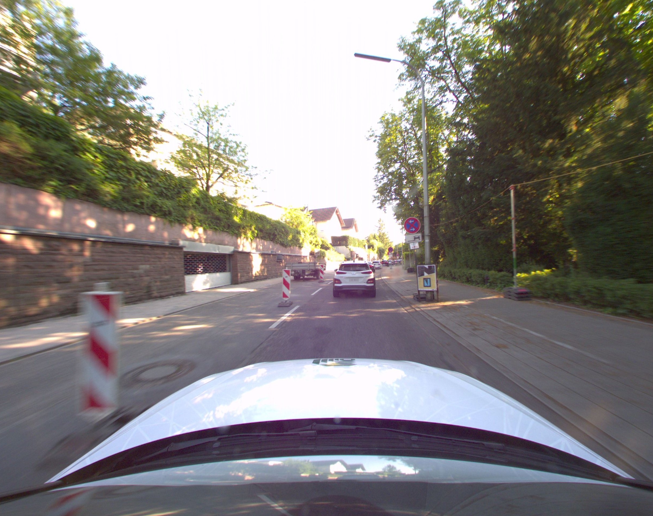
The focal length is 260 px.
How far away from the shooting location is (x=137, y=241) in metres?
10.9

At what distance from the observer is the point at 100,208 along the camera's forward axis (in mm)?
9360

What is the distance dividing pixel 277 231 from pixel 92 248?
62.8 ft

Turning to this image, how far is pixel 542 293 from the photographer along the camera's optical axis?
7607 mm

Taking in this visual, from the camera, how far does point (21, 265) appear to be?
21.7 ft

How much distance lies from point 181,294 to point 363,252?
2466 inches

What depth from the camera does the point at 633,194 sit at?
5762 millimetres

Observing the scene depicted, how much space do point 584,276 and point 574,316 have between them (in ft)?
7.96

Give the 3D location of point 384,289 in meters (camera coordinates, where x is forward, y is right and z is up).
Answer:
(13.90, 3.09, -1.66)

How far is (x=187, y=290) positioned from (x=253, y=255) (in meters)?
7.35

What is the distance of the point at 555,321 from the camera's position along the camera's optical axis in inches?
207

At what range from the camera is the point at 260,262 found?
863 inches

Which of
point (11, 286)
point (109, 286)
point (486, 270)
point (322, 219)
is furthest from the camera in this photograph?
point (322, 219)

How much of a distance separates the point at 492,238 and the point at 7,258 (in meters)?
15.4

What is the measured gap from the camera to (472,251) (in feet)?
41.8

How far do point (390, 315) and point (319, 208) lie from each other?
64.8 meters

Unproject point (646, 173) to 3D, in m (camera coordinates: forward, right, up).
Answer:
(5.53, 6.91, 1.79)

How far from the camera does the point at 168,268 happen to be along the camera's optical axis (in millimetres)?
11701

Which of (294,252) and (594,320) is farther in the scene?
(294,252)

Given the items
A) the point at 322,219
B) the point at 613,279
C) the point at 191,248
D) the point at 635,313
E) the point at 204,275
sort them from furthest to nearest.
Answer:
the point at 322,219 → the point at 204,275 → the point at 191,248 → the point at 613,279 → the point at 635,313

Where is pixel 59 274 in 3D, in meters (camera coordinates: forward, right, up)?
(7.42, -7.48, -0.46)

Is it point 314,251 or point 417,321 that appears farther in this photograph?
point 314,251

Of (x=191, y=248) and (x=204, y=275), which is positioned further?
(x=204, y=275)
